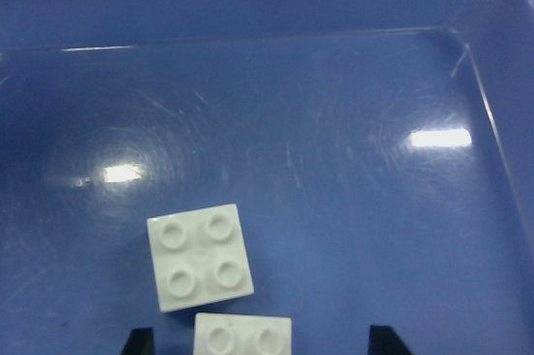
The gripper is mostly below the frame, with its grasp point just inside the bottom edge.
estimated depth of the block at (200, 261)	6.0 inches
sideways alignment to the block at (200, 261)	0.8 inches to the left
Vertical direction from the gripper axis to the block at (200, 261) in wrist view	up
